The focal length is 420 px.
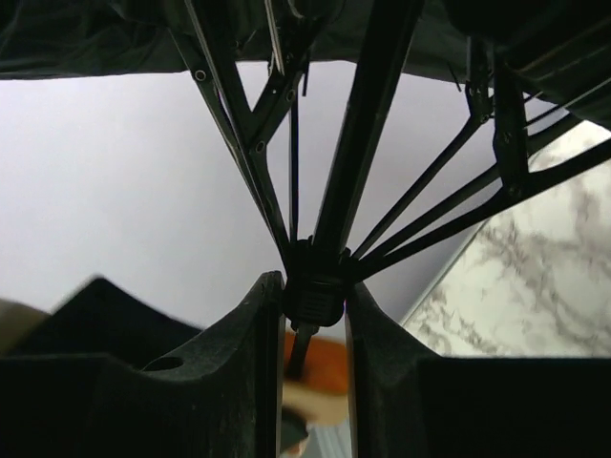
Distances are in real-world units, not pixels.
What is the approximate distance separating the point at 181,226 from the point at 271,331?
0.528 metres

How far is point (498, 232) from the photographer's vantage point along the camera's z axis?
59.3 centimetres

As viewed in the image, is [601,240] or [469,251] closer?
[601,240]

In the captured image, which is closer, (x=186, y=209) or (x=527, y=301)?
(x=527, y=301)

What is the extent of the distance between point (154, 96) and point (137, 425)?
1.838 ft

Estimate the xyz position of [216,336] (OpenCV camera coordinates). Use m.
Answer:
(-0.019, 0.023, 0.090)

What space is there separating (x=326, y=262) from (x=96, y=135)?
515mm

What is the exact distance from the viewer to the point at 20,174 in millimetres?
544

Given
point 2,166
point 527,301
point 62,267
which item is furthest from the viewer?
point 62,267

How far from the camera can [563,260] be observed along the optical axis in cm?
47.9

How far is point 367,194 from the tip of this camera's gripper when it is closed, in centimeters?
50.0

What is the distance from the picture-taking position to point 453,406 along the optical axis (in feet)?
0.100

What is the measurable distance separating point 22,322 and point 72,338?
0.028 meters

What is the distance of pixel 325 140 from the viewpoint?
59.5 centimetres

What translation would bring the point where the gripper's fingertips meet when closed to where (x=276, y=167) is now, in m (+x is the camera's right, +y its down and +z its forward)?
(-0.045, -0.108, 0.448)

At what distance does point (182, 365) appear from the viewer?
2.77 inches

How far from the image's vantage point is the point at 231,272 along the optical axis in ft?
2.103

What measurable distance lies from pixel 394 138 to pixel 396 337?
562 mm

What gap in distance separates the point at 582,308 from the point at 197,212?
49.9 centimetres

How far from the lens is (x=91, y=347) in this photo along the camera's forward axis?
0.635ft

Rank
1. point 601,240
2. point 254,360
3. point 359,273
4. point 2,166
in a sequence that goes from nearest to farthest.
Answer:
point 254,360, point 359,273, point 601,240, point 2,166

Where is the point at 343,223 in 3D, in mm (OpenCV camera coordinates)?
(11, -2, 120)

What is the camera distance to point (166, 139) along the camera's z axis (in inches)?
22.10

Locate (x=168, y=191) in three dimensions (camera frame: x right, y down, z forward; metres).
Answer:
(-0.188, -0.052, 0.584)

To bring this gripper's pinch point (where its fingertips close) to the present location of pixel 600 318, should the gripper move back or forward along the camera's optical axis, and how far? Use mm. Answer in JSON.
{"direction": "forward", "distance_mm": 260}

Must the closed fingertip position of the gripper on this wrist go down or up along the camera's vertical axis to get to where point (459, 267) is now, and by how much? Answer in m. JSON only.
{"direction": "down", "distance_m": 0.040}

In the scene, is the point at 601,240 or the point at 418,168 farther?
the point at 418,168
